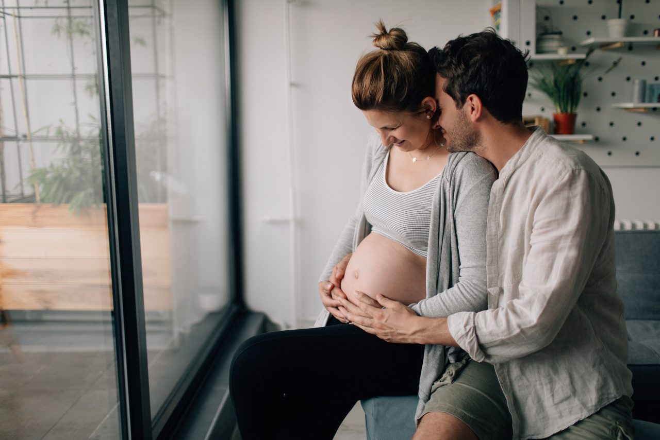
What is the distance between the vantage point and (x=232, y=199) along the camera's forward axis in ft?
9.17

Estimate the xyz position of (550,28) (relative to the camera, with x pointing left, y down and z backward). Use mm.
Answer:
(-1092, -949, -2527)

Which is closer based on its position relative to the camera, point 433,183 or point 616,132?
point 433,183

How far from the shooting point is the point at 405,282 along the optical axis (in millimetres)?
1311

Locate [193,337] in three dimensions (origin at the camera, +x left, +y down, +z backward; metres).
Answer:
(0.58, 0.50, -2.16)

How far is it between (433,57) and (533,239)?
49cm

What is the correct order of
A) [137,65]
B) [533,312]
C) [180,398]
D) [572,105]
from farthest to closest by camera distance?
[572,105]
[180,398]
[137,65]
[533,312]

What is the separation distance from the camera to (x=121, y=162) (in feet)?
4.23

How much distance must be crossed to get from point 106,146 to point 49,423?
64cm

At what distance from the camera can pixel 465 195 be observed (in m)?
1.17

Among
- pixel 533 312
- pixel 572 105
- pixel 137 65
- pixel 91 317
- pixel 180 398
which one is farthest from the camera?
pixel 572 105

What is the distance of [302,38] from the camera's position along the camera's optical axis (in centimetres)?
267

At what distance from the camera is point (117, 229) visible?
1.30 meters

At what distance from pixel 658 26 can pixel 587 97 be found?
1.55 feet

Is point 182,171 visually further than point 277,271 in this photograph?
No

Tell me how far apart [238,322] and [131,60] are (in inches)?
66.3

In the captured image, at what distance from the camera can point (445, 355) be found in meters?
1.20

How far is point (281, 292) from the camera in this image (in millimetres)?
2926

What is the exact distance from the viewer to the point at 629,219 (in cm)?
267

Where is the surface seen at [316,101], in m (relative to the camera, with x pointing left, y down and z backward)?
(0.07, -0.63, -2.72)

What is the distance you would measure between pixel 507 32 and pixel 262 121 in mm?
1299

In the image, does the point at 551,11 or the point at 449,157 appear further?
the point at 551,11

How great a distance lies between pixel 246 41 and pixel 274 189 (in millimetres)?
799
